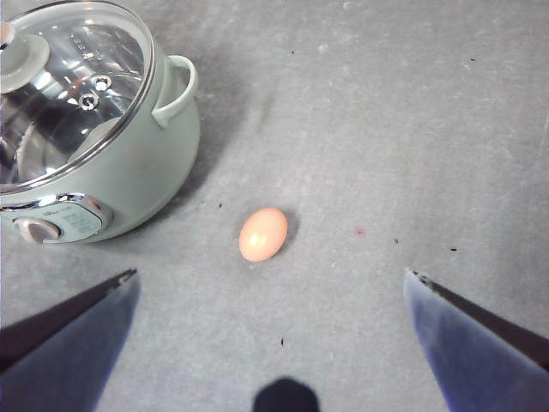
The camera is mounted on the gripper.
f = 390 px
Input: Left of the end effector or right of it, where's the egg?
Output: Left.
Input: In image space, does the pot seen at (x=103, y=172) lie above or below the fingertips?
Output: Above.
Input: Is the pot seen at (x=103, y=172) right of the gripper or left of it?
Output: Left.
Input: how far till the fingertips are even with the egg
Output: 9.3 inches.
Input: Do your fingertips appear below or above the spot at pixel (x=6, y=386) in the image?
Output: Above.
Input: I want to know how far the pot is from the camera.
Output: 13.5 inches.
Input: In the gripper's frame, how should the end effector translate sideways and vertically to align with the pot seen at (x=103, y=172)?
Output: Left: 6.2 inches, down: 1.0 inches.
